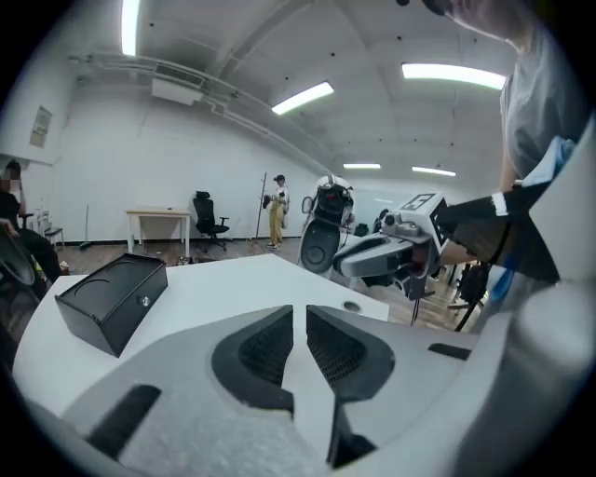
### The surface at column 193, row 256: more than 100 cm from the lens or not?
yes

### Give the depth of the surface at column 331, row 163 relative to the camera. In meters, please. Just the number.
5.450

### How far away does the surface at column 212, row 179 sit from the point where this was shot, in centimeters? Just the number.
279.3

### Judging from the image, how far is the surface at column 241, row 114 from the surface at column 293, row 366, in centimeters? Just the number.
418.2

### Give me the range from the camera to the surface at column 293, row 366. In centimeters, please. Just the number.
20.0

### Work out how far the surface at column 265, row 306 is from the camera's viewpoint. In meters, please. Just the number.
0.360

